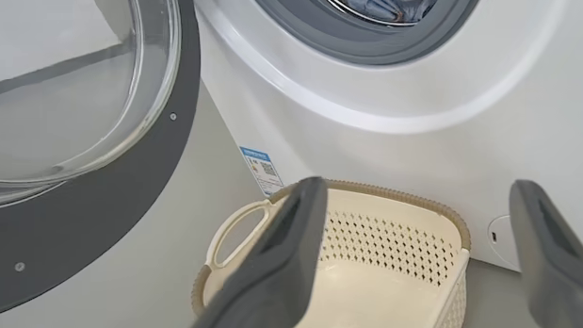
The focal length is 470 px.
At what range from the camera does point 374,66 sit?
481mm

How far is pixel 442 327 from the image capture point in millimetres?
420

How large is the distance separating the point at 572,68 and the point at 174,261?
660mm

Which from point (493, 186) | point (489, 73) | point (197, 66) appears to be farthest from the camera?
point (197, 66)

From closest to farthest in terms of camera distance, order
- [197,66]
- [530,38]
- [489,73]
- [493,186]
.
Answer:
[530,38] < [489,73] < [493,186] < [197,66]

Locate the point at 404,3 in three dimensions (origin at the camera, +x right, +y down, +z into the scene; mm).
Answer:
(133, -194, 528)

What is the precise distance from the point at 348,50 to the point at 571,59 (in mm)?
238

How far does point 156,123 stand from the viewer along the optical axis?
54.7 cm

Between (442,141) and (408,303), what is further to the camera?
(408,303)

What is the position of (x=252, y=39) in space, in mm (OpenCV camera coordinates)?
(-46, -152, 574)

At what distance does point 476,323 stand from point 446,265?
0.07m

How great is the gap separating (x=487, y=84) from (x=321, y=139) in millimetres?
251

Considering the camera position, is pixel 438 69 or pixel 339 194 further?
pixel 339 194

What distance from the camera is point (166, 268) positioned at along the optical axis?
2.596ft

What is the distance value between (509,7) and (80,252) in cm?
44.2

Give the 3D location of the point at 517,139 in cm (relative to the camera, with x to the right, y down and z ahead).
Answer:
(20.5, -2.0, 39.1)

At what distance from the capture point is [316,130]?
1.929 ft

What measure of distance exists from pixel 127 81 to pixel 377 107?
0.26m

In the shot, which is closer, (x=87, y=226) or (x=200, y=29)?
(x=87, y=226)

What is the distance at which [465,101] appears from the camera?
1.380 feet

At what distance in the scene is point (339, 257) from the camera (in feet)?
2.14

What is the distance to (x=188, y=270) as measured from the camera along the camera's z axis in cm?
76.8

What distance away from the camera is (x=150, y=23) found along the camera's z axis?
0.52m
